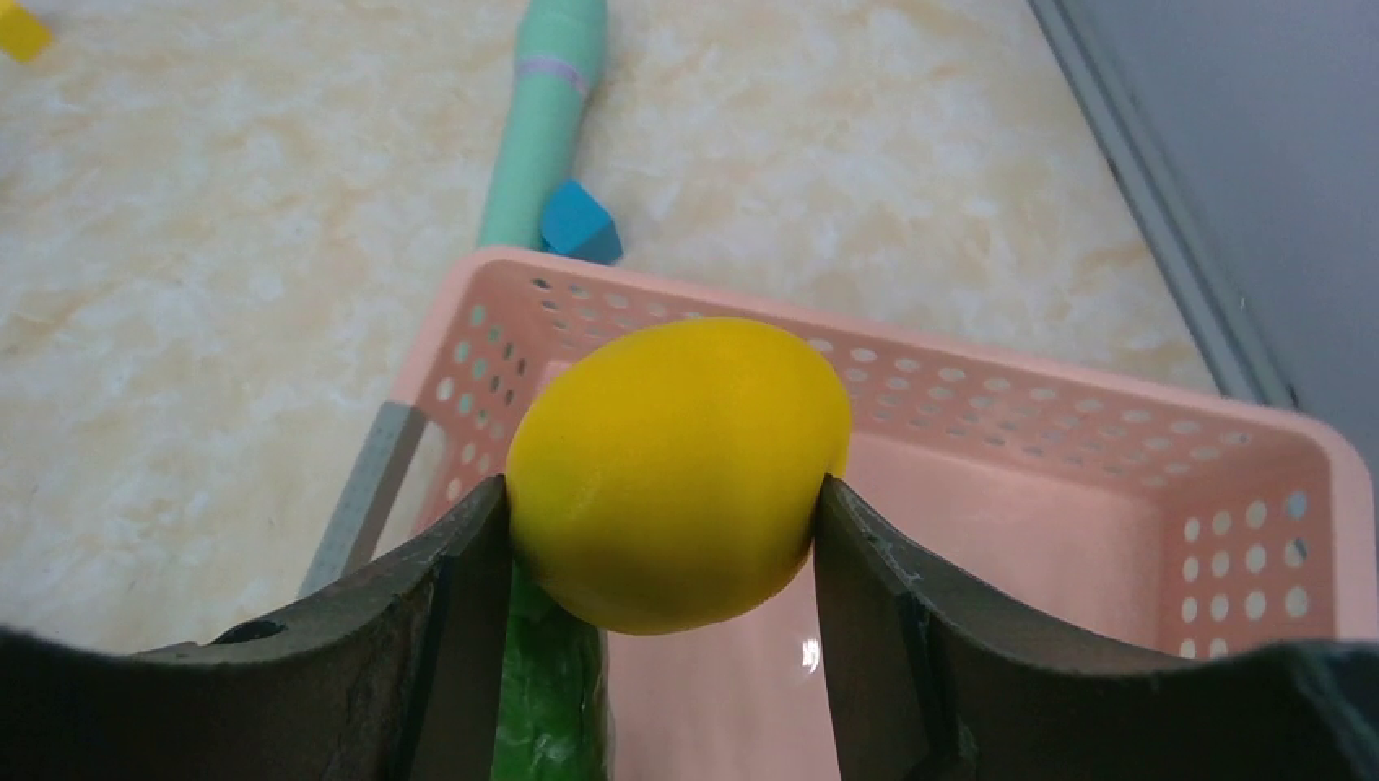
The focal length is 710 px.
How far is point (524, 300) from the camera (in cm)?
27.3
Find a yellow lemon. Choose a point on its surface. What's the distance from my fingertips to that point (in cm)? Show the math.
Where the fingertips would meet: pixel (671, 492), depth ≈ 14.9 cm
Yellow lemon: pixel (682, 438), depth ≈ 12.1 cm
Forward = object depth - fingertip depth = 12.1 - 14.9 = -2.8 cm
Right of the fingertips ≈ 0.3 cm
Down from the fingertips ≈ -1.3 cm
Straight-line distance = √(forward² + right² + down²) = √((-2.8)² + 0.3² + (-1.3)²) = 3.1 cm
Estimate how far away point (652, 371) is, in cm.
13.1
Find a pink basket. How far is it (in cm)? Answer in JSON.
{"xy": [1157, 508], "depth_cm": 27.7}
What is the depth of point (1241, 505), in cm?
23.4
